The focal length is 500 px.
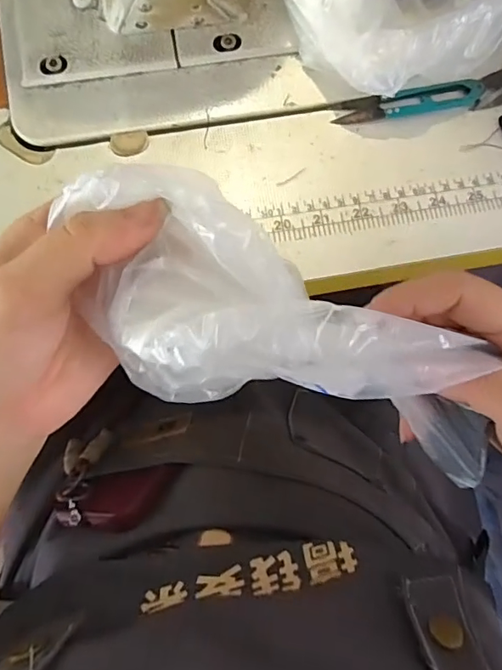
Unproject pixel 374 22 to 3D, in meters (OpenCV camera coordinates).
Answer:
(0.074, -0.188, 0.276)

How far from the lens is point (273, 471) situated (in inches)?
14.17

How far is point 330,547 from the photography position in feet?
0.967

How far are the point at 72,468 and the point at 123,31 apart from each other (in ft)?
1.003

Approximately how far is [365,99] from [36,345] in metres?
0.264

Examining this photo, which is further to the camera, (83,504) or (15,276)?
(83,504)

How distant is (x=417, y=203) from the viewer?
31.0 centimetres

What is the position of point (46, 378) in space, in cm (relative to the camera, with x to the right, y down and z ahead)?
(-7.5, 1.4, 19.6)

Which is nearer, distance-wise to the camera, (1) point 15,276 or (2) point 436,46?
(1) point 15,276

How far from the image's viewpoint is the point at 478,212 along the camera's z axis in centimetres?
30.7

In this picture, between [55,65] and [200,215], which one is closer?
[200,215]

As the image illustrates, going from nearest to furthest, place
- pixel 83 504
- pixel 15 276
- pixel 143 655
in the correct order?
1. pixel 15 276
2. pixel 143 655
3. pixel 83 504

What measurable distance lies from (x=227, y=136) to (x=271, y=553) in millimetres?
255

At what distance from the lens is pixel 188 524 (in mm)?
341

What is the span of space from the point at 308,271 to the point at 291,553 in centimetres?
16.1

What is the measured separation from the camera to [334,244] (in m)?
0.309

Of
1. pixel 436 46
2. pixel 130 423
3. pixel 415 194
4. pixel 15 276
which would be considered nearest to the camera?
pixel 15 276

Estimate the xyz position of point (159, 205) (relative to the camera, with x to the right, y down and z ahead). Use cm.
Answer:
(-3.2, -4.6, 17.3)

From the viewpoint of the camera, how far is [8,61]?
0.323 meters

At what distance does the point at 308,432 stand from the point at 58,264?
288mm

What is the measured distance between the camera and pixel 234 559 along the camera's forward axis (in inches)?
12.06

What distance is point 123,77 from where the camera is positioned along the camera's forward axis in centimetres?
32.0

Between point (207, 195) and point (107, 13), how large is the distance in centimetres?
22.9
